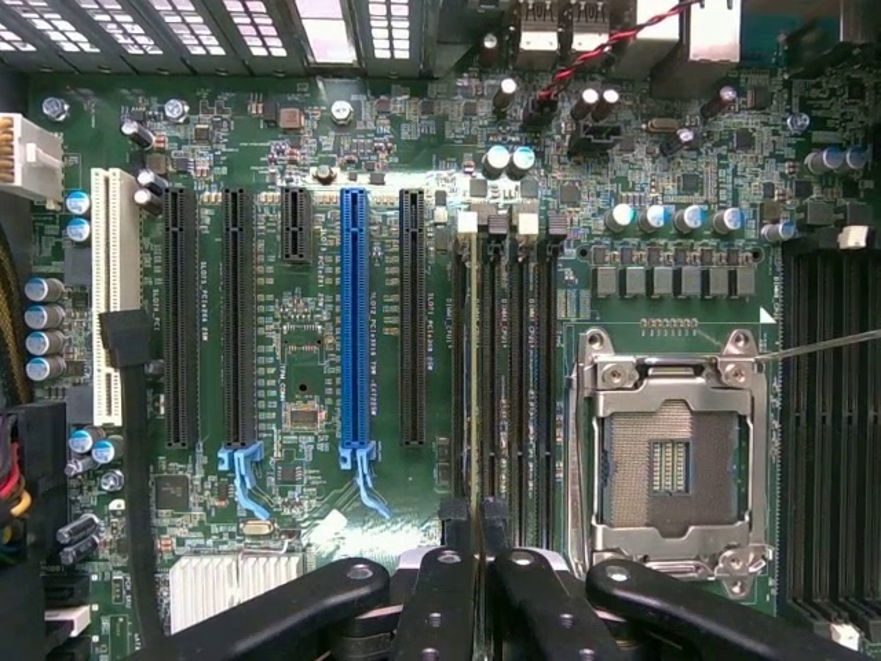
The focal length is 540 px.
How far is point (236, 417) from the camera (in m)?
0.19
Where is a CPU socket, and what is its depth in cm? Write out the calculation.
Pixel: (668, 430)
Opposite edges: (567, 461), (767, 465)
Size in the image = √((767 - 567)² + (465 - 461)²) = 200 px
True size ≈ 7.7 cm
Depth = focal length · true size / size in the image = 540 · 7.7 / 200 = 20.8 cm
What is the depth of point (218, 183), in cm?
19.4
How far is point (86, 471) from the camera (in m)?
0.19
